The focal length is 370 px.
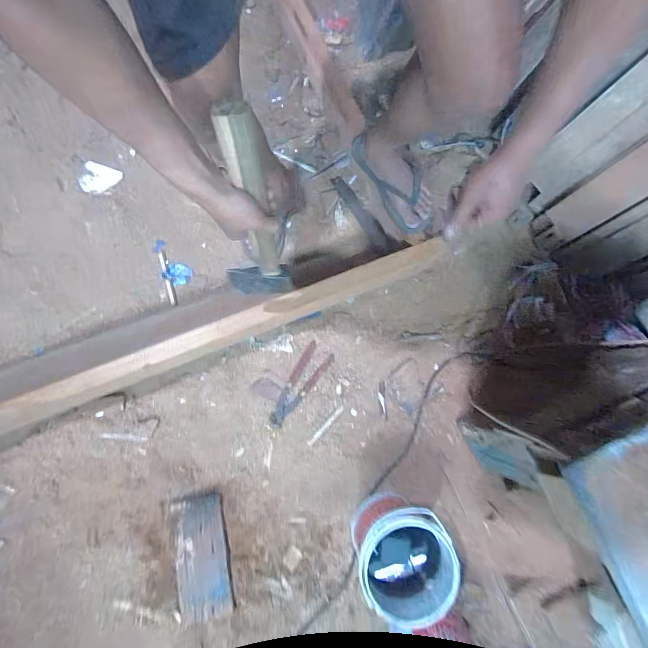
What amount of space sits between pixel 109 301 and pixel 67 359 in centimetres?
17.3

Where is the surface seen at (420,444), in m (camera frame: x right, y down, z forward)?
(0.240, 0.298, 0.925)

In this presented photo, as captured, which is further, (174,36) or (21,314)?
(21,314)

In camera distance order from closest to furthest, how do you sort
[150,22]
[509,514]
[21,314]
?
[150,22] → [509,514] → [21,314]

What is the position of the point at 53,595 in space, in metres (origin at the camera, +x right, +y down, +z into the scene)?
(-0.619, 0.622, 0.855)

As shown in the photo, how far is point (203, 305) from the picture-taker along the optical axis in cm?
93.2

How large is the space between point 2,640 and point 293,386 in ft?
2.768

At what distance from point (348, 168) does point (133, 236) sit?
25.22 inches

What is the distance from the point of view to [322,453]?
3.024 ft

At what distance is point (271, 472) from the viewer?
90.8 cm

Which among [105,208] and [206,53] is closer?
[206,53]

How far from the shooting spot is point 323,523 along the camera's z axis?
35.29 inches

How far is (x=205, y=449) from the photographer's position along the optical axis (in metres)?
0.911

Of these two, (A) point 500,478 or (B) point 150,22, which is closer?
(B) point 150,22

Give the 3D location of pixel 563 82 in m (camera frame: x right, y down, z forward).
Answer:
(0.246, -0.249, 0.378)

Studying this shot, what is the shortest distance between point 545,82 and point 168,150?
415mm

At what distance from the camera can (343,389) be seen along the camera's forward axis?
948mm

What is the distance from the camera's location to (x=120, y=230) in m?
1.034

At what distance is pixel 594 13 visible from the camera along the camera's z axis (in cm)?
33.3

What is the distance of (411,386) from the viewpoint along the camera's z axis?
0.950 m

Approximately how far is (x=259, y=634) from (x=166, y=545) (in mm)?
292

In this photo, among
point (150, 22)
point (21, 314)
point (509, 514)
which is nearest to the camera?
point (150, 22)

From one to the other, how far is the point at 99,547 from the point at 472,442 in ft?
2.961
